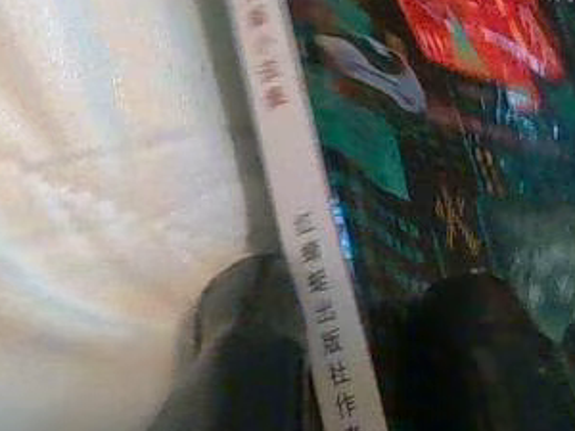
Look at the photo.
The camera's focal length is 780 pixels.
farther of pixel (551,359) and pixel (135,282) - pixel (135,282)
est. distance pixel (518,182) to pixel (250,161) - 1.6 in
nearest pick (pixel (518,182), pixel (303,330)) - pixel (303,330)
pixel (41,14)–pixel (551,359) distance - 3.2 in
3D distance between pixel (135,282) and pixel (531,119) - 2.6 in
